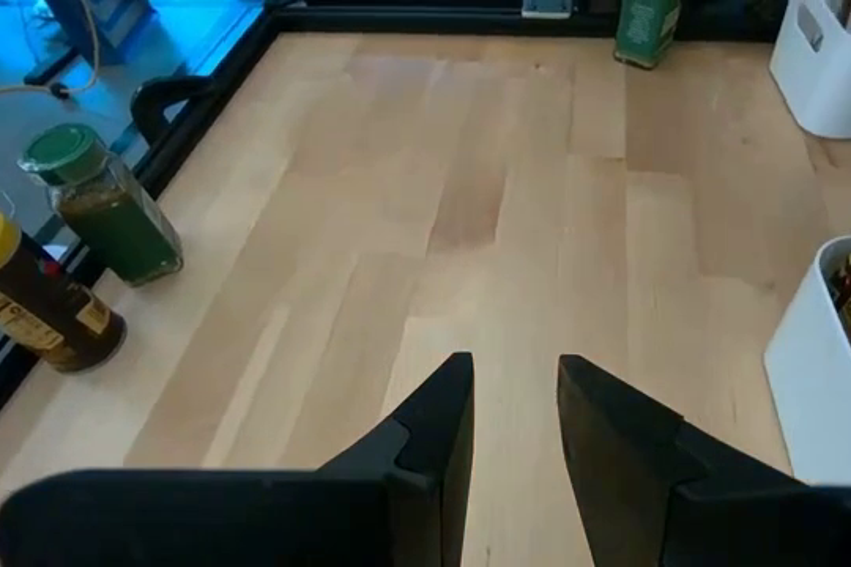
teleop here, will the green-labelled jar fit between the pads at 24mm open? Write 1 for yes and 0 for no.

0

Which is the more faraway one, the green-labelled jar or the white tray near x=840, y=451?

green-labelled jar

